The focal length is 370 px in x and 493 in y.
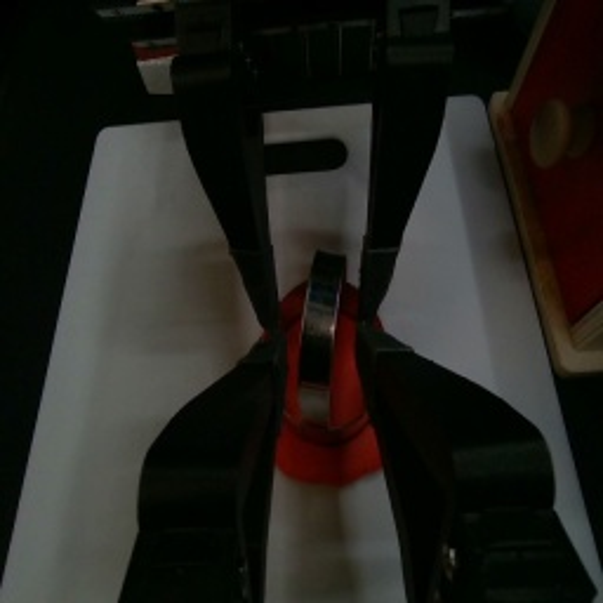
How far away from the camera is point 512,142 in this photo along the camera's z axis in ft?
0.776

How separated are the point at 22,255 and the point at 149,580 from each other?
24.3 centimetres

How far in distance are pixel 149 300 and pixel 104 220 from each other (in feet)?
0.198

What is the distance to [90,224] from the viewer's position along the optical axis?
245mm

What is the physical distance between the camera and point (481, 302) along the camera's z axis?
212 millimetres

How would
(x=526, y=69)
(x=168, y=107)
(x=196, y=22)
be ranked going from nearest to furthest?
(x=196, y=22) < (x=526, y=69) < (x=168, y=107)

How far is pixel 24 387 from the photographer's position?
21.0 cm

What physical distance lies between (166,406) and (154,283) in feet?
0.196

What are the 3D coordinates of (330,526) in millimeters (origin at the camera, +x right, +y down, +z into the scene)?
(15, 82, 179)

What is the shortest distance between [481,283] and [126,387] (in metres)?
0.210

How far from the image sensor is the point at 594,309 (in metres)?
0.177

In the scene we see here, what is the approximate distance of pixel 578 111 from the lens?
172 millimetres

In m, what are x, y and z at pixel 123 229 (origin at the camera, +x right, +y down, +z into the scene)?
(-0.117, -0.035, 0.243)

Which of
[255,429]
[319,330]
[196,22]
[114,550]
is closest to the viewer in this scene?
[255,429]

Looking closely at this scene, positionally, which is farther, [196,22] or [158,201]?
[158,201]

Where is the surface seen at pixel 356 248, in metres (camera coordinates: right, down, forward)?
(0.035, -0.024, 0.229)

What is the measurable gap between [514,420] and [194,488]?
66mm

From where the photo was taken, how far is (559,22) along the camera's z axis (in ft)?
0.628

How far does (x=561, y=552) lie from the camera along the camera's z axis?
65 millimetres

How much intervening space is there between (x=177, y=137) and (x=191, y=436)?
0.228 meters

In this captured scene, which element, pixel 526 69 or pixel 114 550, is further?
pixel 526 69

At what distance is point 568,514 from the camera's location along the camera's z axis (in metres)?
0.174

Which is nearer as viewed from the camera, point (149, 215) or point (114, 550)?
point (114, 550)
